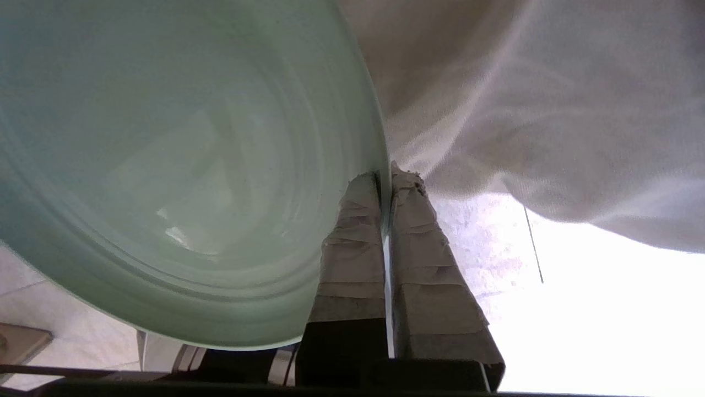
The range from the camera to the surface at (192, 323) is 20.3 cm.
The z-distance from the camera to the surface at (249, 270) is 20.9 cm.
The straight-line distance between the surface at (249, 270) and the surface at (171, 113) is 9.6 cm.
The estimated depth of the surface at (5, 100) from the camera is 16.3 cm.
